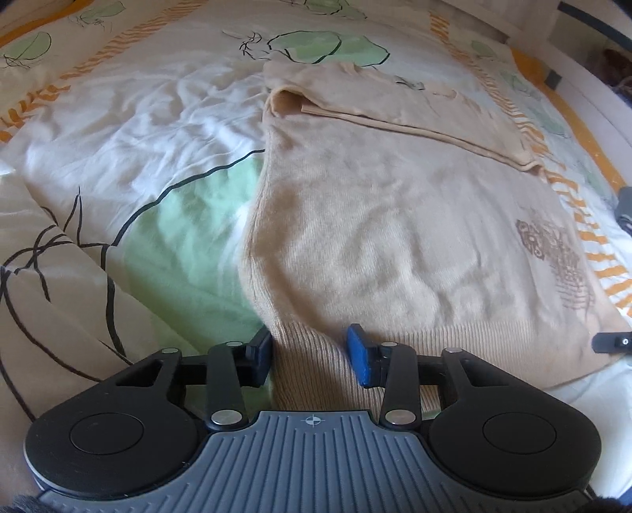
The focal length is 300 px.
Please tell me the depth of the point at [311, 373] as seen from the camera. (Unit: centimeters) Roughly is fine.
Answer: 12 centimeters
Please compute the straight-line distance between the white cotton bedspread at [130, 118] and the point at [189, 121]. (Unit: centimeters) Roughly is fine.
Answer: 7 centimeters
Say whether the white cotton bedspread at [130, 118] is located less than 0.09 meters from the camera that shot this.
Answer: no
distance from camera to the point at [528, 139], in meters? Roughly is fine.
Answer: 0.39 meters
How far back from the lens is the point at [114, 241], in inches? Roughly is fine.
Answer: 6 inches
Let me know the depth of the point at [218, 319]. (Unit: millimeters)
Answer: 143 millimeters
